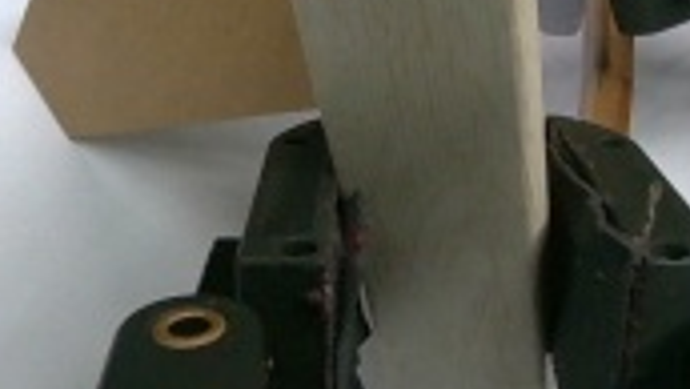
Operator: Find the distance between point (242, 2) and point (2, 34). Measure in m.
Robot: Around 0.115m.
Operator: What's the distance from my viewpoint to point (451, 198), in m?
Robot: Around 0.088m.
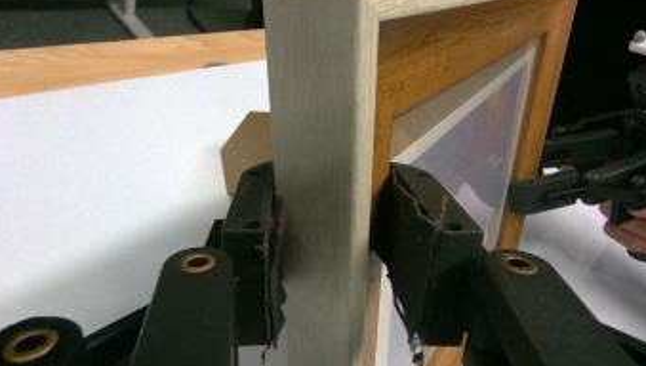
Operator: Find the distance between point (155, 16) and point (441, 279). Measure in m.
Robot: Around 1.933m.
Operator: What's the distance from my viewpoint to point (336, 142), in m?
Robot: Around 0.081m.
